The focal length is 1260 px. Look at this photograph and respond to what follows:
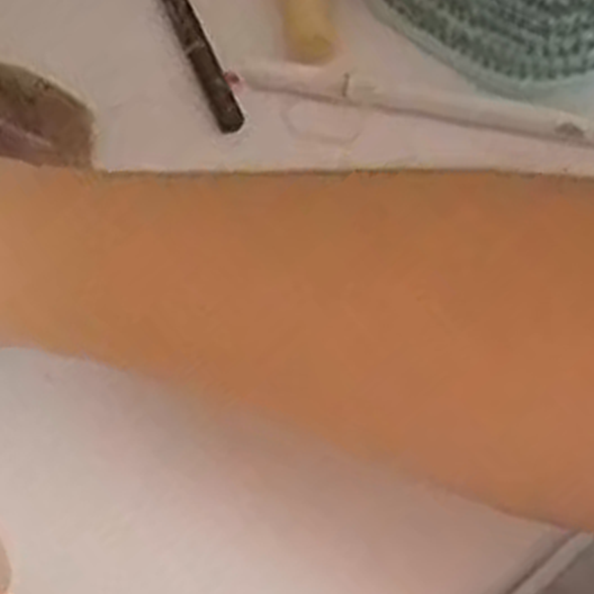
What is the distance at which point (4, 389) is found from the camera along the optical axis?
367 mm

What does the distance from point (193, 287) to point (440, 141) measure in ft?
0.503

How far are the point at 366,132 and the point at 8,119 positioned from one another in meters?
0.120

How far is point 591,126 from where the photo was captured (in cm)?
42.7

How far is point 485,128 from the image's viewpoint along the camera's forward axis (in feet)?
1.419

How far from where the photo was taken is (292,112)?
1.437ft

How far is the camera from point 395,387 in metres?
0.299

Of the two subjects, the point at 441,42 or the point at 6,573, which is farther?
the point at 441,42

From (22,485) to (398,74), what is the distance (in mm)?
194

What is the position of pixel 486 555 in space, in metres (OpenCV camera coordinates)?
(0.046, 0.063, 0.311)

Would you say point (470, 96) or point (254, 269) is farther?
point (470, 96)

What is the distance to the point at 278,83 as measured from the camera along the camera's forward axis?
0.443 m

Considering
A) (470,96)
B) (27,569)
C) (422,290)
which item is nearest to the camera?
(422,290)

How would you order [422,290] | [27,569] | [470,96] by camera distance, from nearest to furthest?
[422,290]
[27,569]
[470,96]

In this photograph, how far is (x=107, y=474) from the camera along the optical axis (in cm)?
35.0

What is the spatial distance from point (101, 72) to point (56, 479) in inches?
6.57

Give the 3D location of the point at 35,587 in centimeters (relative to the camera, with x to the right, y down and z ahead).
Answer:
(-7.1, 7.9, 33.6)

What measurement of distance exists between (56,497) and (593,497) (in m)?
0.146

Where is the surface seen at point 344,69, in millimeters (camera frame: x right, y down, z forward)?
(16, -79, 443)

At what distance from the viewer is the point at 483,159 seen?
0.430m

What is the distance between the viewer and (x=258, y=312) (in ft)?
0.991

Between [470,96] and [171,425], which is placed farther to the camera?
[470,96]
